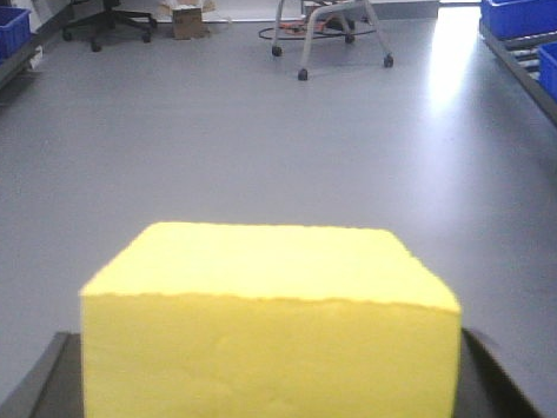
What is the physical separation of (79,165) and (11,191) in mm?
282

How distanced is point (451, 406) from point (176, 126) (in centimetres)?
266.0

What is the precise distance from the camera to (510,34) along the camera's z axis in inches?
111.68

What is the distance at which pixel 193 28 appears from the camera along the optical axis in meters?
3.781

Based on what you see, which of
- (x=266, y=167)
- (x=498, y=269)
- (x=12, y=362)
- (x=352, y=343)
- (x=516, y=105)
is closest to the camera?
(x=352, y=343)

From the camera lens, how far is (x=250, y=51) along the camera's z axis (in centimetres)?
351.6

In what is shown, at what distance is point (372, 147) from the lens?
7.894 feet

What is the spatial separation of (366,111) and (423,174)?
0.625 m

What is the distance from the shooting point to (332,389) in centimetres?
8.0

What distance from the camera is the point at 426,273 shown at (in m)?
0.093

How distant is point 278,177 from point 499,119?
1.049m

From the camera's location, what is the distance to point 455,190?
210.9cm

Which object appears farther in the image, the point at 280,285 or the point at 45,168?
the point at 45,168

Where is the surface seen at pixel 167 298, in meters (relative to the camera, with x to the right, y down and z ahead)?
(-0.015, 0.012, 0.076)

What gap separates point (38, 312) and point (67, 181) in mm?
763

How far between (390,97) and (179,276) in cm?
286.9

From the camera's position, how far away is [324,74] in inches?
123.68

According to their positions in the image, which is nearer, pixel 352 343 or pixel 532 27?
pixel 352 343

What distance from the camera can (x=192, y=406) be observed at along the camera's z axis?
79mm

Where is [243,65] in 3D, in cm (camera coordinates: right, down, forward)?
(-20.1, -81.6, 332.5)

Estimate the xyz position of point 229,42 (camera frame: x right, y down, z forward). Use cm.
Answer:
(-31.2, -104.6, 368.9)

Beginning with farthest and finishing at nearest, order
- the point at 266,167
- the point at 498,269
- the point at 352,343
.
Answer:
the point at 266,167, the point at 498,269, the point at 352,343
